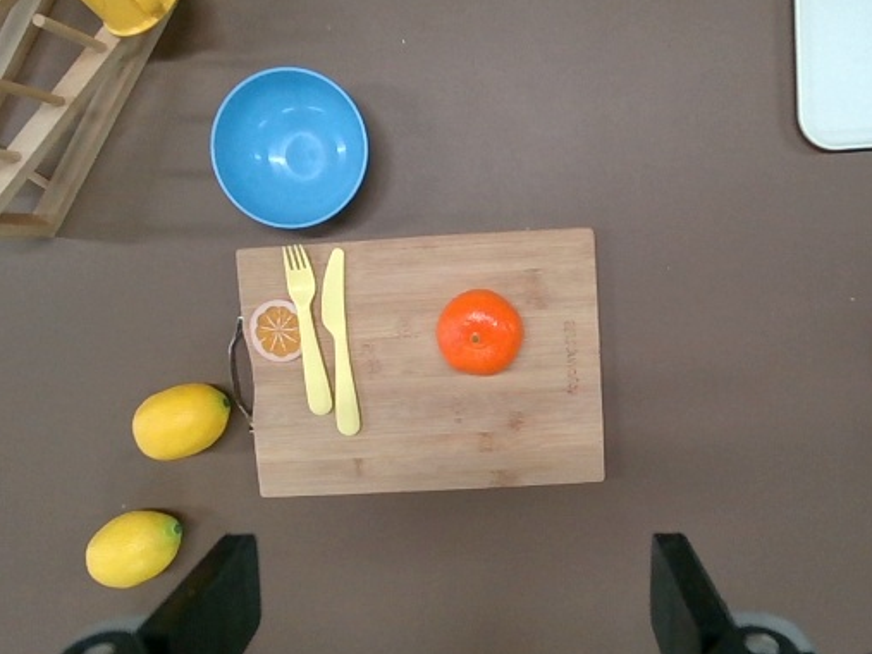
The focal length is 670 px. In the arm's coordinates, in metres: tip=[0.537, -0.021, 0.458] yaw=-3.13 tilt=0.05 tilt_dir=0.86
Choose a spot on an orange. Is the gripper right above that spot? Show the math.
Orange: at (480, 327)
Going straight down, the gripper lands at: (503, 308)
Error right in the picture ≈ -0.019 m
Error up in the picture ≈ -0.014 m
Picture right, in the arm's axes = (cos(yaw), sin(yaw)) = (cos(-3.13), sin(-3.13)) = (-1.000, -0.012)
Picture up, in the arm's axes = (-sin(yaw), cos(yaw)) = (0.012, -1.000)
Move = error right * picture right + error up * picture up = -0.019 * (-1.000, -0.012) + (-0.014) * (0.012, -1.000) = (0.019, 0.014) m
New position = tip + move = (0.537, -0.021) + (0.019, 0.014) = (0.556, -0.007) m
Distance to move = sqrt(0.019^2 + 0.014^2) = 0.024 m
Lined up (within 0.02 m)? 0.024 >= 0.02, so no
